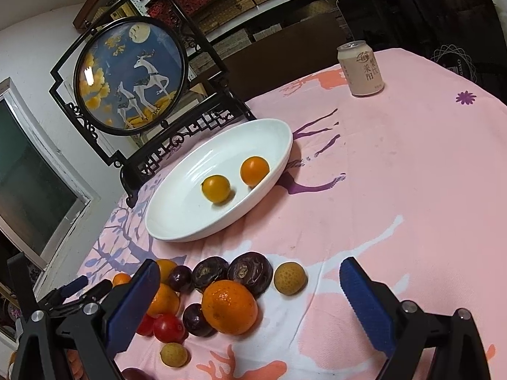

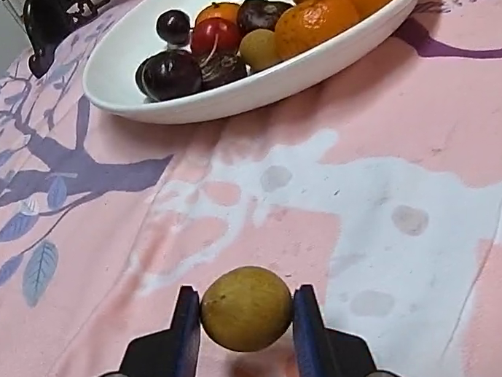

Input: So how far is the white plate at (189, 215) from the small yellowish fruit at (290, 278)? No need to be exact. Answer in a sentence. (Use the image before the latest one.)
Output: The small yellowish fruit at (290, 278) lies at a distance from the white plate at (189, 215) of about 8 inches.
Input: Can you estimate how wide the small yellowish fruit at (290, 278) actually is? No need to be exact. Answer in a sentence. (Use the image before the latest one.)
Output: The estimated width of the small yellowish fruit at (290, 278) is 1 inch.
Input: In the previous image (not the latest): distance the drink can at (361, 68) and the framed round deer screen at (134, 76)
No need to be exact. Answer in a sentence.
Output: Between the drink can at (361, 68) and the framed round deer screen at (134, 76), the distance is 19 inches.
